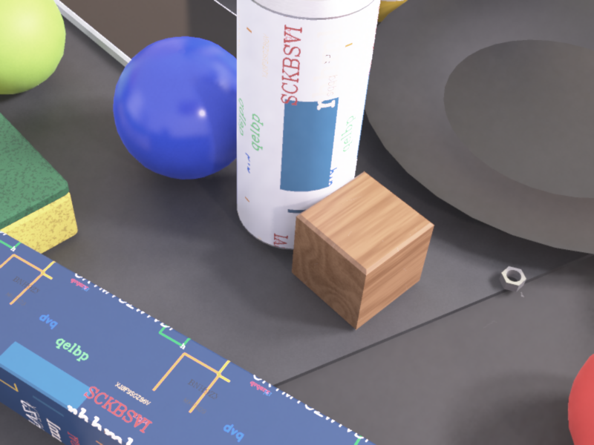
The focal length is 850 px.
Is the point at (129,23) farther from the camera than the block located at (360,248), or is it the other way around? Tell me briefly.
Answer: Farther: the point at (129,23)
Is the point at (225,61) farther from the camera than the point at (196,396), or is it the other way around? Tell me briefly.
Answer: Farther: the point at (225,61)
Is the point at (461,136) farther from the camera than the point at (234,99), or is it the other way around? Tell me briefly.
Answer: Farther: the point at (461,136)
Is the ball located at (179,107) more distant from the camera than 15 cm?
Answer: Yep
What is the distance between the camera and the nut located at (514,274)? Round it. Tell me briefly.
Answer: Roughly 39 cm from the viewpoint.
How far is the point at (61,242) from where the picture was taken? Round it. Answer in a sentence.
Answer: I'd estimate 39 cm.
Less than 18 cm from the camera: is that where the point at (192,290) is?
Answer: Nope
